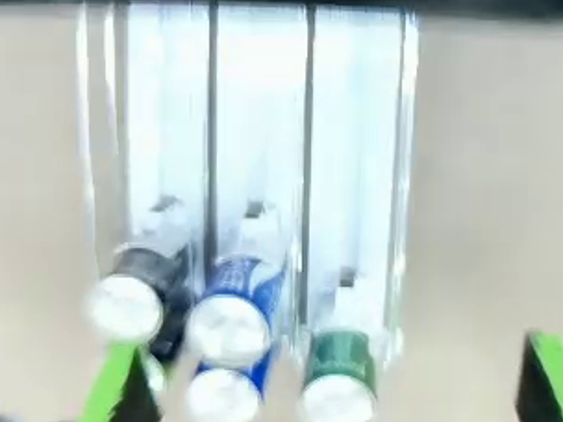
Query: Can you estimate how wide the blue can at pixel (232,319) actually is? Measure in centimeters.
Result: 5.0 cm
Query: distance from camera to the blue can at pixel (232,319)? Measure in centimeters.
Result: 40.7 cm
